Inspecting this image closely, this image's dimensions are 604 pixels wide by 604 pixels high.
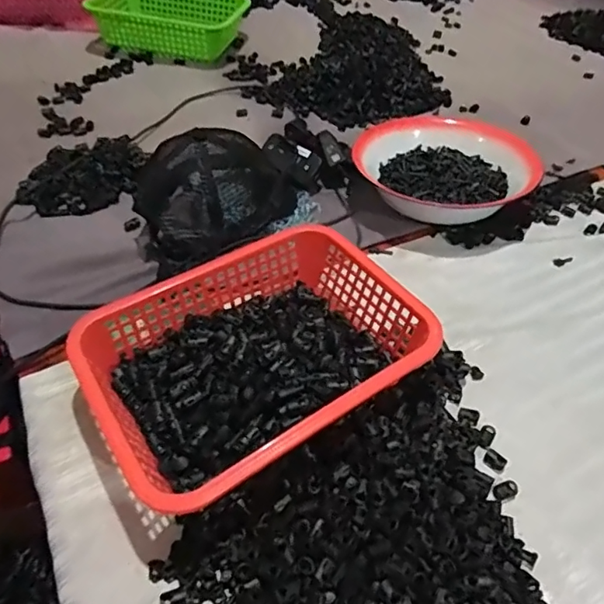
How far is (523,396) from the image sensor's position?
55.1 cm

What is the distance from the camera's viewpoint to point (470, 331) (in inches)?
23.72

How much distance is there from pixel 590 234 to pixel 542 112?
1.313 feet

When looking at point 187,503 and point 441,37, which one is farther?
point 441,37

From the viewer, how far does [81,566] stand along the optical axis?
1.365ft

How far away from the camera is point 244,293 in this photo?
0.58m

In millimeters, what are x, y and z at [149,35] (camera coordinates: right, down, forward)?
(-295, -516, 1026)

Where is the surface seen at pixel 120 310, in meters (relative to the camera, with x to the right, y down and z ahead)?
(-0.171, 0.008, 0.501)

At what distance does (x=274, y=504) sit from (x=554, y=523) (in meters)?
0.24

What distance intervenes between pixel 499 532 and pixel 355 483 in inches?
4.97

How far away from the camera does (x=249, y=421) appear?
48.0 centimetres

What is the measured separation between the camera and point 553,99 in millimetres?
1055

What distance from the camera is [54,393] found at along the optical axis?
20.20 inches

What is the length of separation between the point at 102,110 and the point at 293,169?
387 millimetres

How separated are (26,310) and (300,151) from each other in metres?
0.42

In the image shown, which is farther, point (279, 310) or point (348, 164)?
point (348, 164)

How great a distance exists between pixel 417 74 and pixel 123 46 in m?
0.58

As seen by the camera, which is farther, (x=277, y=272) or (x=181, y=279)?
(x=277, y=272)

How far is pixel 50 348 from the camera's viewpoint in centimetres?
54.7

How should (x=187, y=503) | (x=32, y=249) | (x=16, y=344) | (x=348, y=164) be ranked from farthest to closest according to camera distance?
1. (x=348, y=164)
2. (x=32, y=249)
3. (x=16, y=344)
4. (x=187, y=503)

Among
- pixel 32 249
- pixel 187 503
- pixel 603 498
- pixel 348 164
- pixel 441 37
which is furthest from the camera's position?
pixel 441 37

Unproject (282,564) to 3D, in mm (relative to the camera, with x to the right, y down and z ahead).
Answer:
(-15, 197, 398)

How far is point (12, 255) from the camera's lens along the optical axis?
0.64 metres
